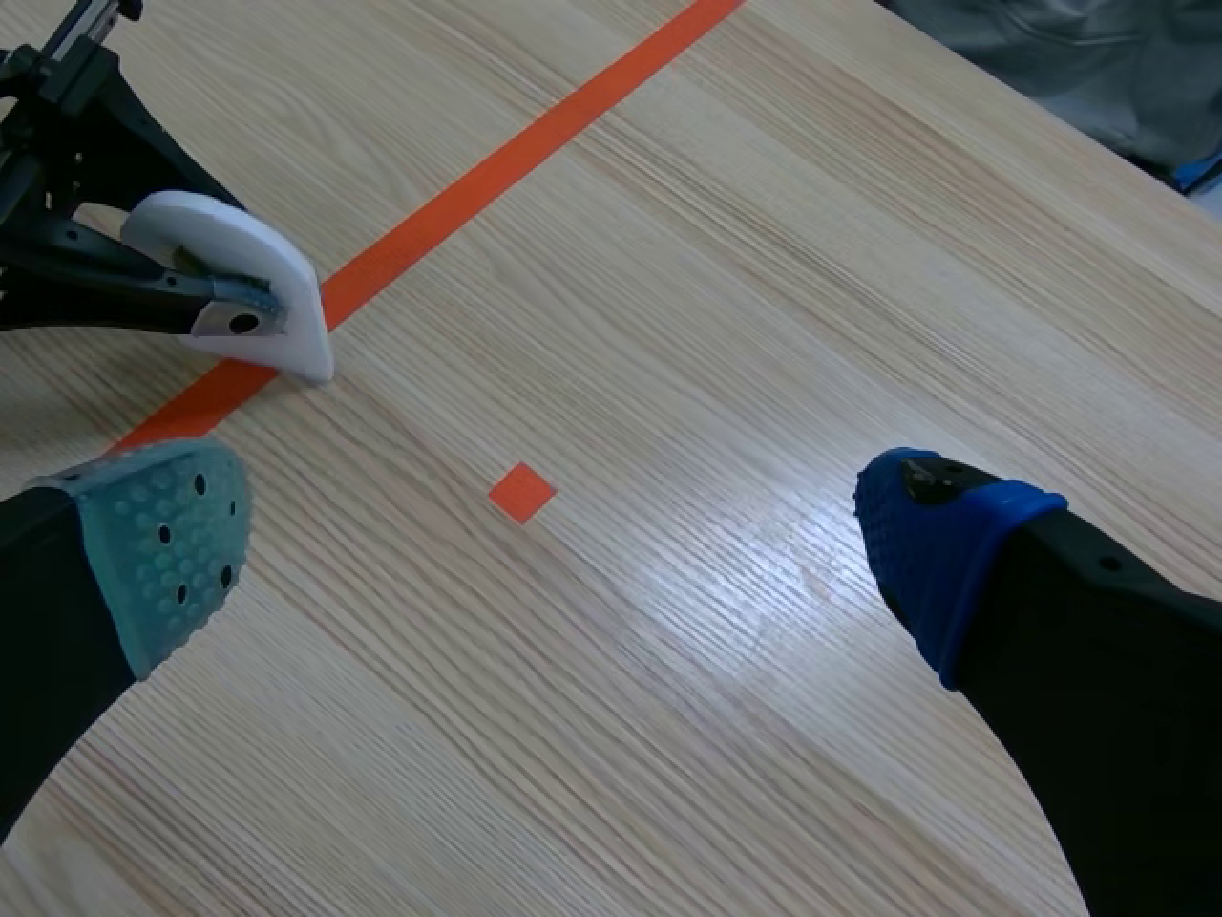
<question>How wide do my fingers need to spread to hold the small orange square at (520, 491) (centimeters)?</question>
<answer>2.0 cm.</answer>
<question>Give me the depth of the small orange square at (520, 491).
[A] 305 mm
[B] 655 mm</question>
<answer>A</answer>
